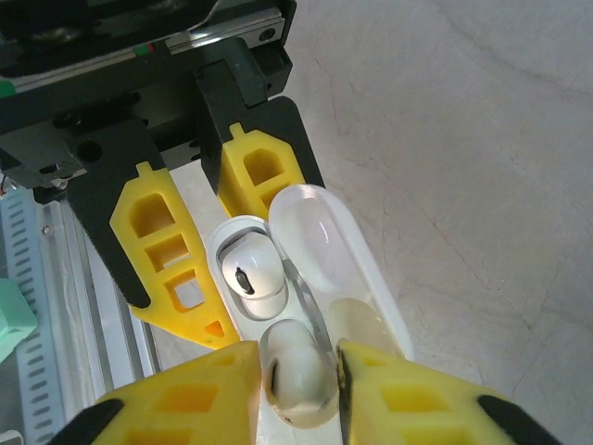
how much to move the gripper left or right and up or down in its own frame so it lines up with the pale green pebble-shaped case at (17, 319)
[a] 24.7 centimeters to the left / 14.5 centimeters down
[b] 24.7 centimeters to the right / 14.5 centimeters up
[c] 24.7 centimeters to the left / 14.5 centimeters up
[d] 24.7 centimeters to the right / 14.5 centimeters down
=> a
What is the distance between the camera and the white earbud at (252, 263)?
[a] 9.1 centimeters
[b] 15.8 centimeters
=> a
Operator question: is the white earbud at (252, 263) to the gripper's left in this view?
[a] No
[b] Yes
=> b
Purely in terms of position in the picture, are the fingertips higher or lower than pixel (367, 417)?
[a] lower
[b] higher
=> b
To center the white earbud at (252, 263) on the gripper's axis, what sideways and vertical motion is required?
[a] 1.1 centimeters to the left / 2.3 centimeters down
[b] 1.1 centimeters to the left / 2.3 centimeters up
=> b
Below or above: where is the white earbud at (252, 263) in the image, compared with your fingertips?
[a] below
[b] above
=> b
